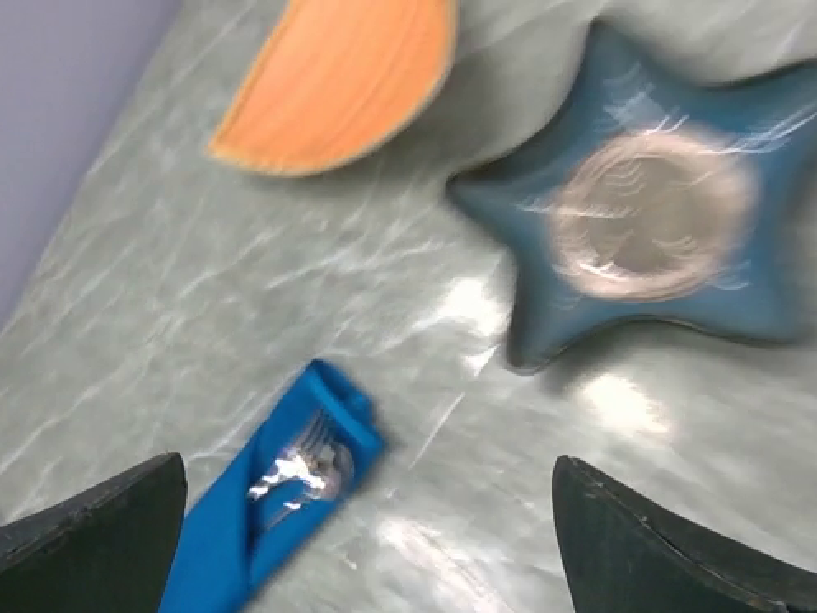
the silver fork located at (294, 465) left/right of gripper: left
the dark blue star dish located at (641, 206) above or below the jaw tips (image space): above
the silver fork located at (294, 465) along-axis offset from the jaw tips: 18cm
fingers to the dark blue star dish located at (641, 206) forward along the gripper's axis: 24cm
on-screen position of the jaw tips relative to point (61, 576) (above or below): above
